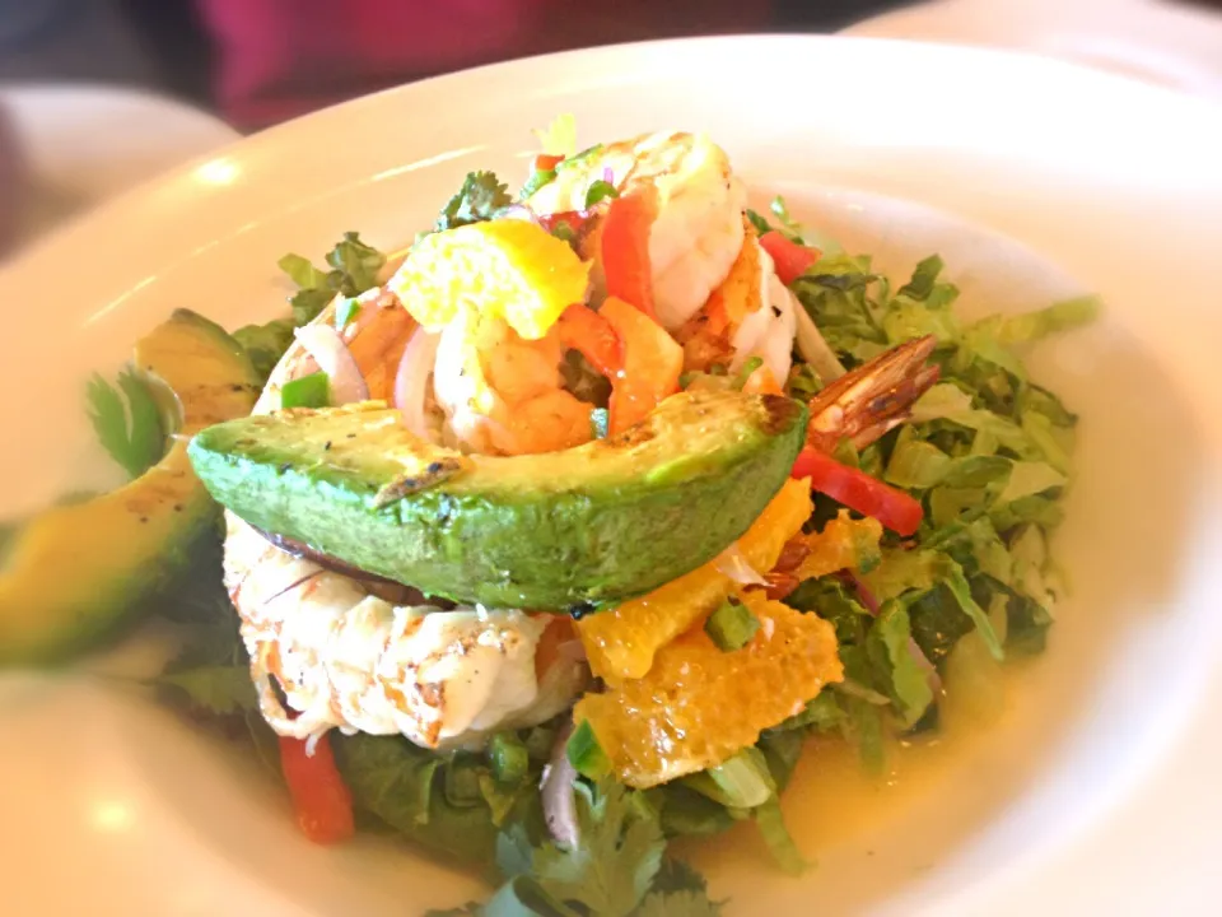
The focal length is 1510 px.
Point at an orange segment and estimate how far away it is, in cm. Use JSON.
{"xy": [713, 696], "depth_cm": 23.8}
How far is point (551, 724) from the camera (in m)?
0.26
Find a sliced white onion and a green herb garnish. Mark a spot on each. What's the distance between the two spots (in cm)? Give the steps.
Sliced white onion: at (560, 794), depth ≈ 25.1 cm
Green herb garnish: at (127, 422), depth ≈ 31.3 cm
Gap in the image plane ≈ 11.2 cm
Depth gap = 31.3 - 25.1 = 6.2 cm
Distance = sqrt(gap in the image plane^2 + depth gap^2) = sqrt(11.2^2 + 6.2^2) = 12.8 cm
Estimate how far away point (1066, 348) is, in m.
0.31
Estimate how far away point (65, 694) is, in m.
0.26
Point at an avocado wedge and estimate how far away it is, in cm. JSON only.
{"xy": [511, 499], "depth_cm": 20.6}
